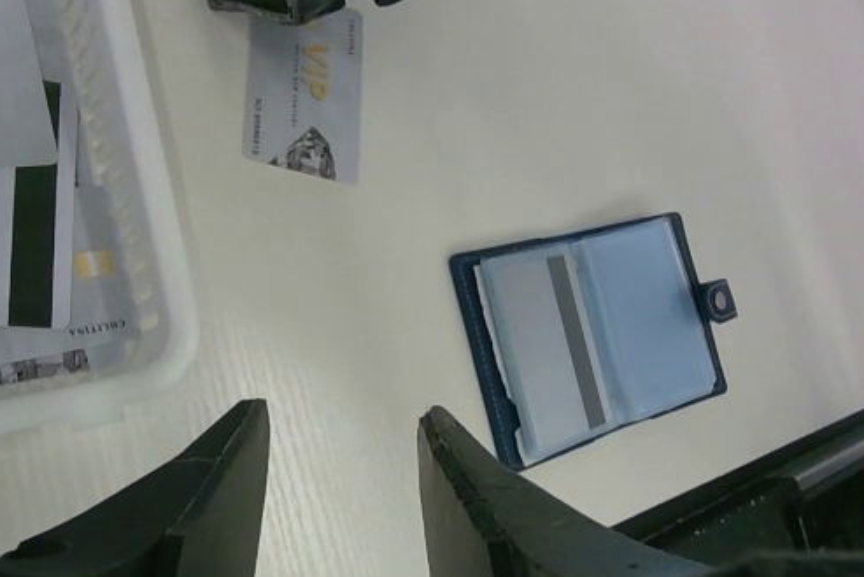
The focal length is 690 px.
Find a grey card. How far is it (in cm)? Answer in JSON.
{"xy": [304, 71], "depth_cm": 29.2}
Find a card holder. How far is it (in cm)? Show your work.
Pixel: (589, 325)
Edges: (578, 233), (627, 423)
Span in pixels = √((627 - 578)² + (423 - 233)²) = 196 px
True span ≈ 9.8 cm
Distance from the camera = focal length × true span / span in pixels = 690 × 9.8 / 196 = 34.5 cm
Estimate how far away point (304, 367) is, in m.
0.271
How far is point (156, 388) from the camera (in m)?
0.201
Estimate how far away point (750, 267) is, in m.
0.432
